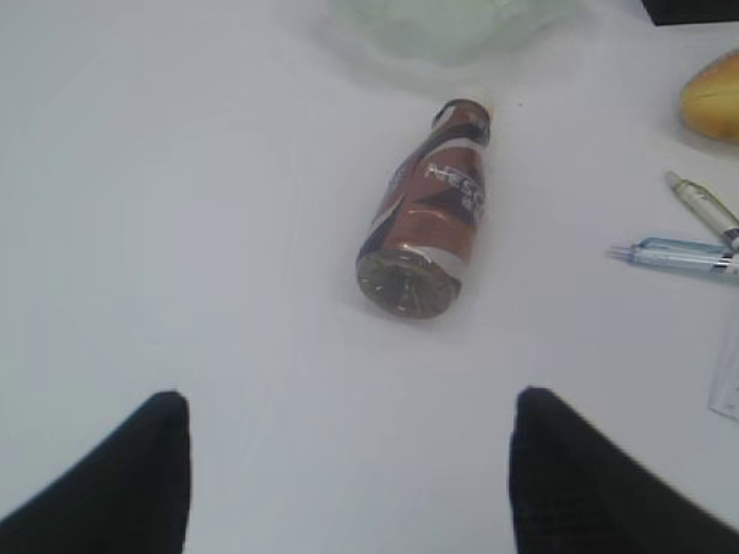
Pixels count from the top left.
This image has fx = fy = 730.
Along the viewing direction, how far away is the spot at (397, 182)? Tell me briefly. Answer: The camera is separated from the spot at (397, 182) by 409 millimetres.
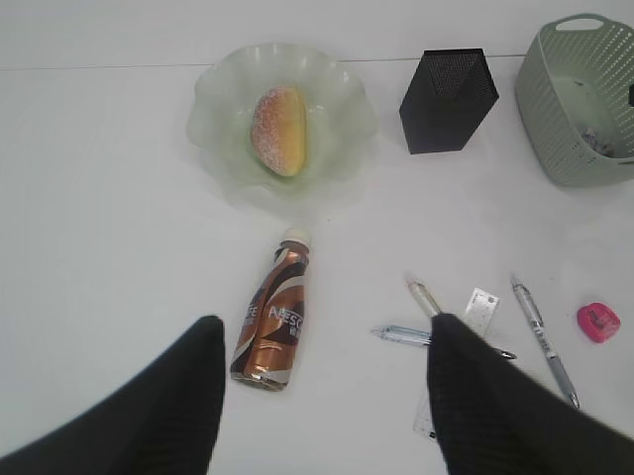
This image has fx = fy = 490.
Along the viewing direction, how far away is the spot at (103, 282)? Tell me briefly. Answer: The camera is separated from the spot at (103, 282) by 520 millimetres.
